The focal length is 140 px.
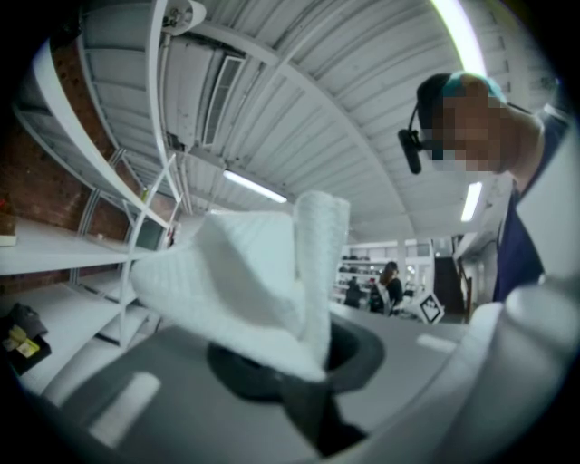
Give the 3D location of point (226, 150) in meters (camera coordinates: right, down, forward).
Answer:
(-1.066, -1.347, 1.952)

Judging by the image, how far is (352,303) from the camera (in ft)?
10.613

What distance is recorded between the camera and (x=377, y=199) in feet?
8.261

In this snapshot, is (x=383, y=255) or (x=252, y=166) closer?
(x=252, y=166)

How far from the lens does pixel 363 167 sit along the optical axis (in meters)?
1.849

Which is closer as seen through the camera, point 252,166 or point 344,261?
point 252,166

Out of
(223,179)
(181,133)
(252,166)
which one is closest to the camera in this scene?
(181,133)

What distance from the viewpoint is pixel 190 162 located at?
2.274 meters

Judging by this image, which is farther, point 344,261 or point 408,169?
point 344,261

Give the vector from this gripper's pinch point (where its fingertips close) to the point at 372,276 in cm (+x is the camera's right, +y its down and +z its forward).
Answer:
(238.5, 126.9, 345.0)

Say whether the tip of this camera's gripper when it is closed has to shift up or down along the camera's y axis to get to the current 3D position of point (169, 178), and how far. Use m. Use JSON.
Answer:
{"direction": "up", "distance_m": 0.590}

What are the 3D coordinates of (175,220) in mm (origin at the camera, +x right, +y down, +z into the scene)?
(-4013, -393, 3940)

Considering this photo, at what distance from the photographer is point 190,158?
213.1 centimetres

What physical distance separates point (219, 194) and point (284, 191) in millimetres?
1966

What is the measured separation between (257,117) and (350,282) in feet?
14.439

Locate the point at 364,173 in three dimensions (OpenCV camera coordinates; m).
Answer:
(1.212, -0.954, 1.971)

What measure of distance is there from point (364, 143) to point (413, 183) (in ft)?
4.661

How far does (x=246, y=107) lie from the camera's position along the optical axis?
1.228 meters

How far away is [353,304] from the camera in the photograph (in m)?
3.169

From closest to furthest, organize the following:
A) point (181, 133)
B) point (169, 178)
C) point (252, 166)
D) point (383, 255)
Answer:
point (169, 178), point (181, 133), point (252, 166), point (383, 255)

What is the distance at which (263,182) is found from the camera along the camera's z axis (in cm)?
258.3

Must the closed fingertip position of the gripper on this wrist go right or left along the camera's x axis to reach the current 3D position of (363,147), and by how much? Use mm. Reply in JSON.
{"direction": "right", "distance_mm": 818}

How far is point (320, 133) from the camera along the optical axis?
1489 mm

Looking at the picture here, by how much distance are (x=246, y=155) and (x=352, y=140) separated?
1.629 metres

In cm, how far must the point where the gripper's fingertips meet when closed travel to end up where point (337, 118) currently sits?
156.5

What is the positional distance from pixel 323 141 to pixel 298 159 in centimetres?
51.4

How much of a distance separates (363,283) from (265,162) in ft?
13.374
